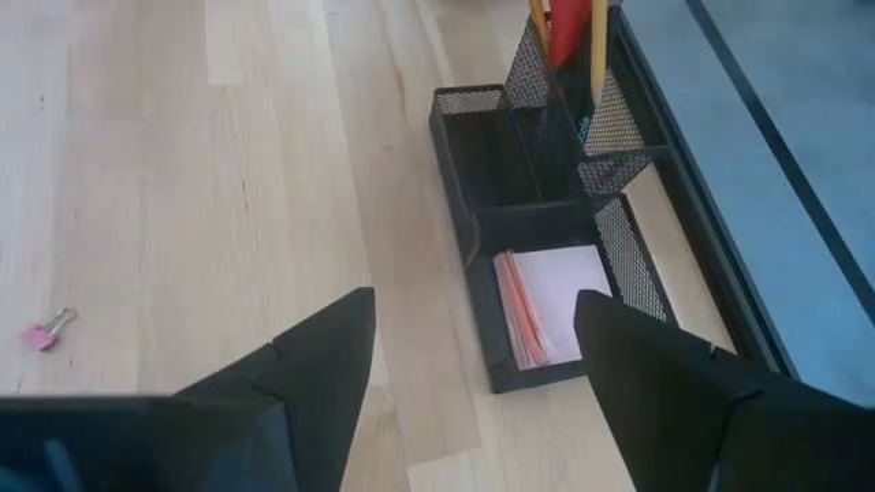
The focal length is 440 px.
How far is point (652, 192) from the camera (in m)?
0.345
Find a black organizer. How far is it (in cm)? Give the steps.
Location: (539, 170)
Opposite edges: (453, 221), (629, 181)
Size in the image = √((629 - 453)² + (221 - 181)²) = 180 px
True size ≈ 11.4 cm
Depth = focal length · true size / size in the image = 440 · 11.4 / 180 = 27.9 cm
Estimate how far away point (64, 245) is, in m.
0.267
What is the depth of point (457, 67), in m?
0.365
